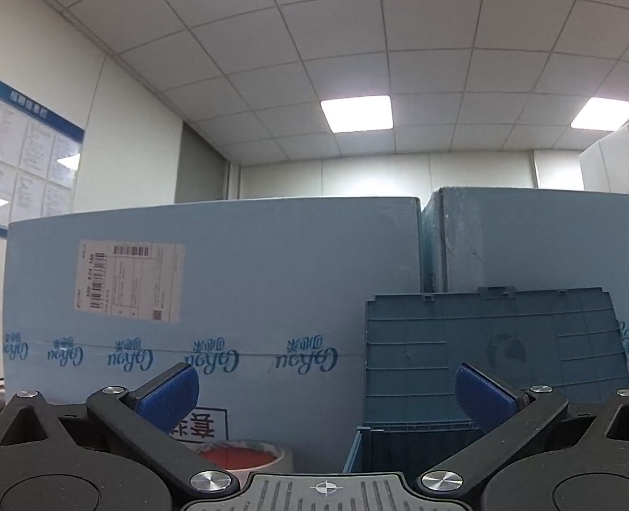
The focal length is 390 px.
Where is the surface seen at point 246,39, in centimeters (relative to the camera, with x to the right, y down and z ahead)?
(-45.1, -141.1, 228.7)

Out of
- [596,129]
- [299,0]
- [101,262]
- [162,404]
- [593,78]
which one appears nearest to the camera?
[162,404]

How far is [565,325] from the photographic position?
0.811 ft

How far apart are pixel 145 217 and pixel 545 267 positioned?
364 millimetres

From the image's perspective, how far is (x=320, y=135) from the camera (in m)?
3.737

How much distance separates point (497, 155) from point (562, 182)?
0.789 meters

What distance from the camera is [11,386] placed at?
0.343m

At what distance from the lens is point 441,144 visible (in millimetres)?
3834

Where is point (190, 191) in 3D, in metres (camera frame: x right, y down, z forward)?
(-1.154, -0.600, 3.516)

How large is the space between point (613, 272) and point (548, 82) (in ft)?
10.034

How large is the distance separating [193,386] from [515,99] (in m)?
3.481

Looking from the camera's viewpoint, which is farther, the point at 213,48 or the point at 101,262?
the point at 213,48

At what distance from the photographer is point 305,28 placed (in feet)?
7.205

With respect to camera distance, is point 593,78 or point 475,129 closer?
point 593,78

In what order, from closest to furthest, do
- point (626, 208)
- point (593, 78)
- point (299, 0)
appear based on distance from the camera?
point (626, 208)
point (299, 0)
point (593, 78)

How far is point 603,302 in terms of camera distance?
248 mm

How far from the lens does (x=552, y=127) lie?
320.2 centimetres

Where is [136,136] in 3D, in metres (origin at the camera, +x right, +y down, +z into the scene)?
(-1.348, -0.906, 2.678)

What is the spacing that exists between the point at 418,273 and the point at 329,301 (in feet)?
0.259

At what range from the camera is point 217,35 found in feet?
7.299

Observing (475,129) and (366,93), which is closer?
(366,93)

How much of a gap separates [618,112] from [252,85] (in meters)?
3.273

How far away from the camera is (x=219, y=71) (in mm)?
2637
